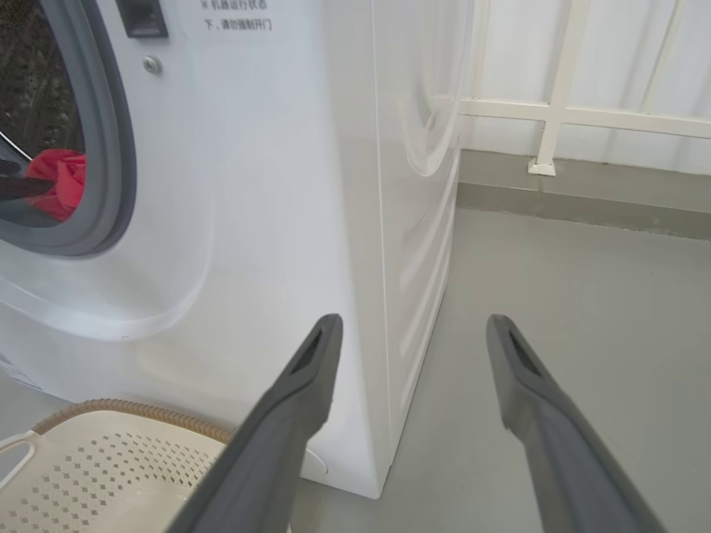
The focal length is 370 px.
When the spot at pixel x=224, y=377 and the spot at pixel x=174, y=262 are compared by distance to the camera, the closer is the spot at pixel x=174, y=262.
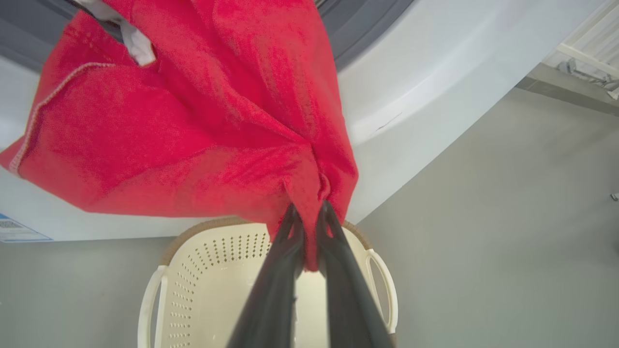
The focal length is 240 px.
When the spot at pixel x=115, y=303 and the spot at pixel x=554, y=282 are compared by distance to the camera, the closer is the spot at pixel x=115, y=303.
